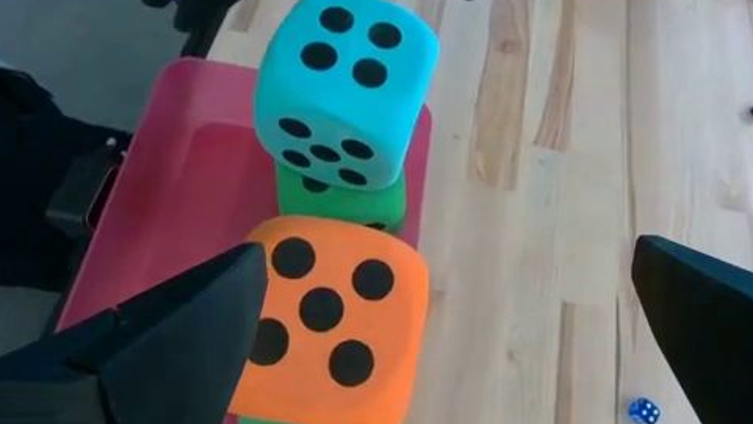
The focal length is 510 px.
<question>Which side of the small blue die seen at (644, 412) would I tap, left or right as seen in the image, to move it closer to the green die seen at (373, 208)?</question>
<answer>right</answer>
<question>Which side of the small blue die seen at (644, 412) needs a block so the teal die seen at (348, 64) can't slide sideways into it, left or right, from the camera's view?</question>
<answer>left</answer>
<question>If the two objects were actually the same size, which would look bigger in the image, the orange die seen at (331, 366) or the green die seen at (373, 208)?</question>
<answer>the orange die</answer>
